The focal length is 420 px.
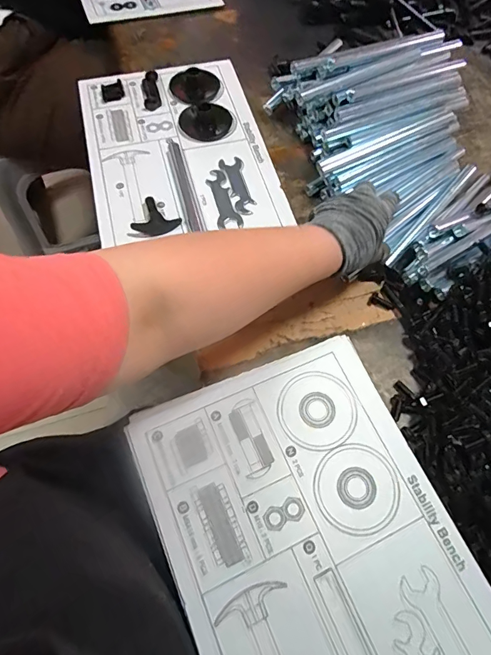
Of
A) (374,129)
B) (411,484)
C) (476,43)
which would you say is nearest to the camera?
(411,484)

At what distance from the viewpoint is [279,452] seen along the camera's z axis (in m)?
0.381

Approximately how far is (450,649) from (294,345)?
27.3 centimetres

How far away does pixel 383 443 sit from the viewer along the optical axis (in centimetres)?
38.8

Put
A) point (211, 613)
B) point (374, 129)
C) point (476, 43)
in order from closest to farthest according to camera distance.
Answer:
point (211, 613) → point (374, 129) → point (476, 43)

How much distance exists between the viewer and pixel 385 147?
49.9cm

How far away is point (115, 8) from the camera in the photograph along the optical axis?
69.9cm

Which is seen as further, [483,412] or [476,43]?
[476,43]

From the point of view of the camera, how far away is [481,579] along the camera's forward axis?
348 mm

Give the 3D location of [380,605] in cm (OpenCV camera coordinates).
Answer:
(10.6, 21.7, 33.7)

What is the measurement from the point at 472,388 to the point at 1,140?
35.69 inches

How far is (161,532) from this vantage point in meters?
0.356

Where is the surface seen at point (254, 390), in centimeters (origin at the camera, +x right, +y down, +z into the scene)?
(0.9, 6.0, 40.3)

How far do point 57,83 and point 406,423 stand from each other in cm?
77.8

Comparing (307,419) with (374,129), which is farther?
(374,129)

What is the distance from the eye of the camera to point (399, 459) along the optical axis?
1.257 feet

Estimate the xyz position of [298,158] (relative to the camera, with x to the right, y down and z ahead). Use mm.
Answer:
(71, -225, 553)

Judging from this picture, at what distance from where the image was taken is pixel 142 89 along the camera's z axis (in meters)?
0.600

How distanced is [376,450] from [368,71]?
0.443 metres

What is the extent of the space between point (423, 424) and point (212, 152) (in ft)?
1.357

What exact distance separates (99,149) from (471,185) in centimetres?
47.9

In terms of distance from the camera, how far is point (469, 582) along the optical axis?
346 millimetres

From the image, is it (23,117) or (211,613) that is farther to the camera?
(23,117)
